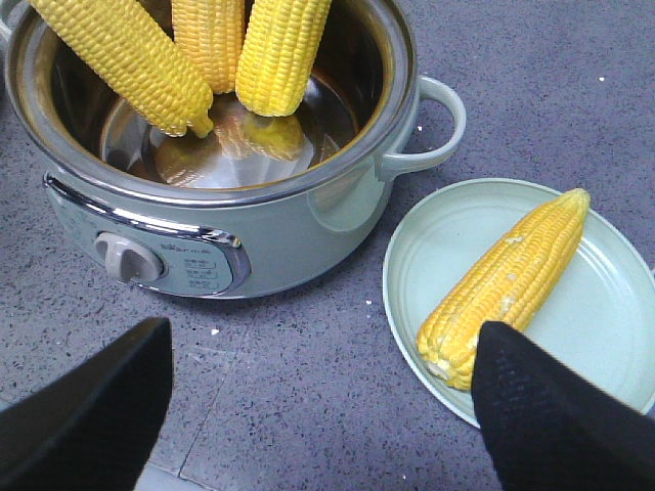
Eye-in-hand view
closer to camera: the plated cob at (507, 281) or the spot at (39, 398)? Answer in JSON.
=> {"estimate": "spot at (39, 398)"}
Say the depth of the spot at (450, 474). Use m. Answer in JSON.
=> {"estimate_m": 0.319}
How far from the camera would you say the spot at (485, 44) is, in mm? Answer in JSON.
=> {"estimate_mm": 537}
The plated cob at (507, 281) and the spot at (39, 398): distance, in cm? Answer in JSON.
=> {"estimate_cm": 29.9}
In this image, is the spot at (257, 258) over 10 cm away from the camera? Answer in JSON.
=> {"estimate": true}
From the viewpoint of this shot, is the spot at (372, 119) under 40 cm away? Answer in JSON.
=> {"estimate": true}
